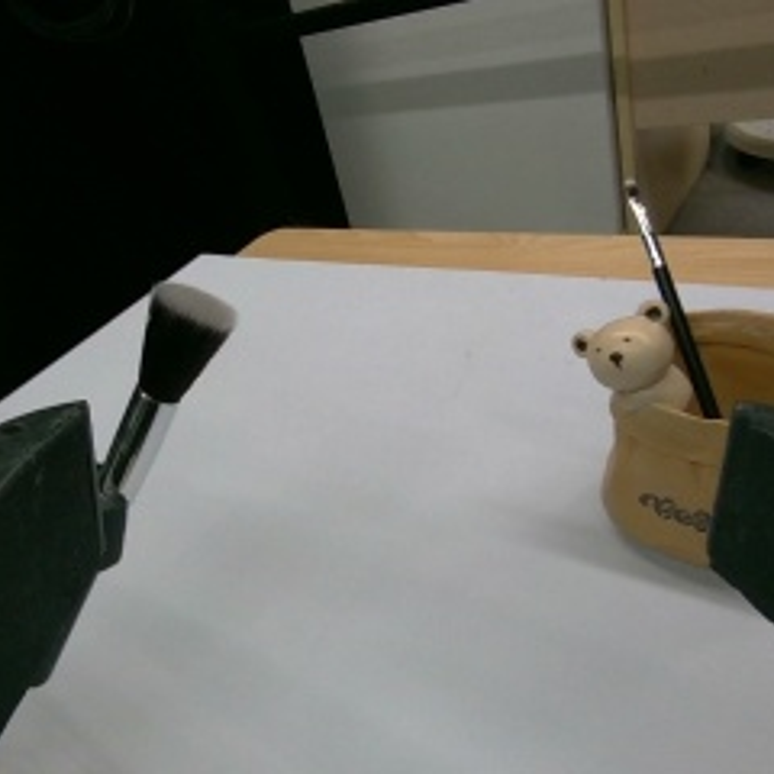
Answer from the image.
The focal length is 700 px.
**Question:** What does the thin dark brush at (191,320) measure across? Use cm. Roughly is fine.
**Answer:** 2

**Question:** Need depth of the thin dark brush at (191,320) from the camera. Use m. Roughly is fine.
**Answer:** 0.19

